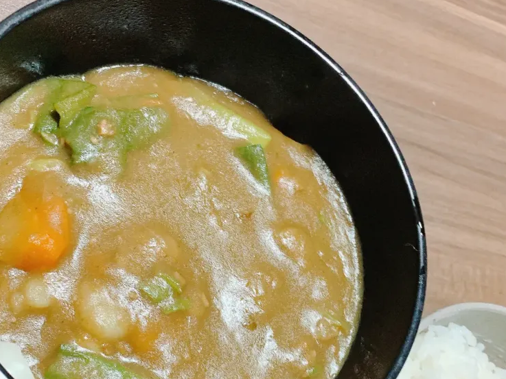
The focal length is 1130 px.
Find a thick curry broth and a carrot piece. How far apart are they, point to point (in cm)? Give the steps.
Thick curry broth: at (173, 231), depth ≈ 40.0 cm
Carrot piece: at (32, 227), depth ≈ 37.2 cm
Offset across the image ≈ 4.4 cm
Depth offset = 40.0 − 37.2 = 2.8 cm
Total distance = √(offset across the image² + depth offset²) = √(4.4² + 2.8²) = 5.2 cm
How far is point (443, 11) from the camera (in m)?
0.53
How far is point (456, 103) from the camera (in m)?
0.52
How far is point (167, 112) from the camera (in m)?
0.41
